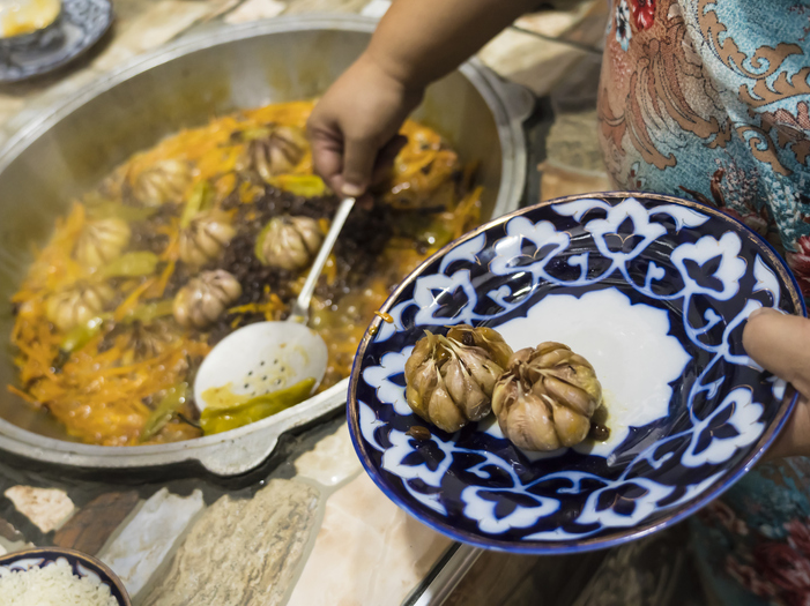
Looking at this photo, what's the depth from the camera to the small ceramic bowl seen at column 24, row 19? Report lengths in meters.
0.989m
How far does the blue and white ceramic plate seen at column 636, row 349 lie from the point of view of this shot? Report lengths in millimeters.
513mm
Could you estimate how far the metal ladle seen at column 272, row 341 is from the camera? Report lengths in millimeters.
732mm
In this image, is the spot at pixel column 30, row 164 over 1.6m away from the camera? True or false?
false
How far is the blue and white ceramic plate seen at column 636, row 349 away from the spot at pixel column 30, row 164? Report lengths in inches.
26.3in
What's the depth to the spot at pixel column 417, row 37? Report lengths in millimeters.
671mm
